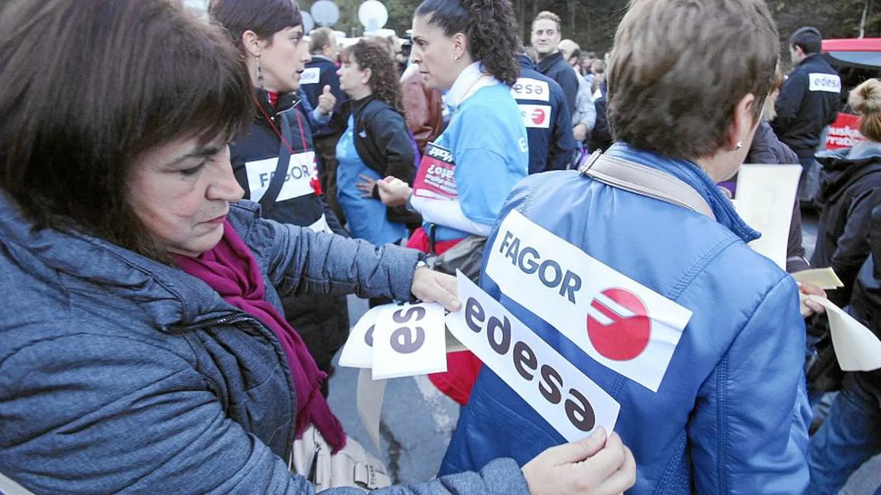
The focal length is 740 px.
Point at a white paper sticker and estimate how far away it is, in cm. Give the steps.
Position in the image: (587, 300)
Edge pixels: (495, 238), (671, 356)
Apparent size = √((671 - 495)² + (356 - 238)²) = 212 px
Physical size ≈ 30.0 cm
Depth = focal length × physical size / apparent size = 740 × 30.0 / 212 = 104.7 cm
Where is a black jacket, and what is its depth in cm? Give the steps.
Position in the image: (293, 211)
Edge pixels: (259, 90), (328, 366)
Apparent size = √((328 - 259)² + (366 - 90)²) = 284 px
Physical size ≈ 69.1 cm
Depth = focal length × physical size / apparent size = 740 × 69.1 / 284 = 180.0 cm
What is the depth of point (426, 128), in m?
3.643
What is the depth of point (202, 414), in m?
0.897
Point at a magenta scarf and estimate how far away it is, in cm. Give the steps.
Position in the image: (252, 301)
Edge pixels: (215, 246), (343, 445)
Apparent size = √((343 - 215)² + (445 - 246)²) = 237 px
Physical size ≈ 36.3 cm
Depth = focal length × physical size / apparent size = 740 × 36.3 / 237 = 113.3 cm
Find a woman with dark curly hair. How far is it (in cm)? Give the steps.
Position in the image: (373, 143)
Edge pixels: (368, 40), (377, 243)
Apparent size = √((377 - 368)² + (243 - 40)²) = 203 px
Physical size ≈ 74.1 cm
Depth = focal length × physical size / apparent size = 740 × 74.1 / 203 = 270.1 cm
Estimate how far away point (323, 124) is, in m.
3.694
